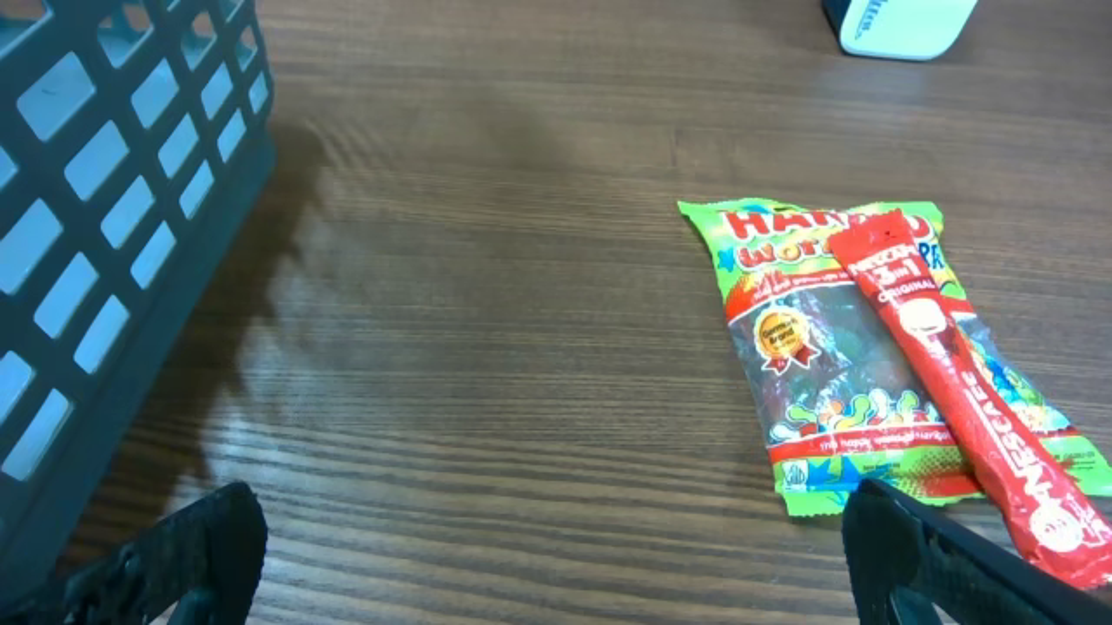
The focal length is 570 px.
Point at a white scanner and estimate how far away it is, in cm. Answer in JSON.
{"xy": [893, 28], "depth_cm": 41.1}
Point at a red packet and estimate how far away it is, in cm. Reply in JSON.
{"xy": [1060, 530], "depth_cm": 19.3}
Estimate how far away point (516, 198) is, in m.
0.318
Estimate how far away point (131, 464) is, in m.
0.218
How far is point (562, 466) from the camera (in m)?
0.230
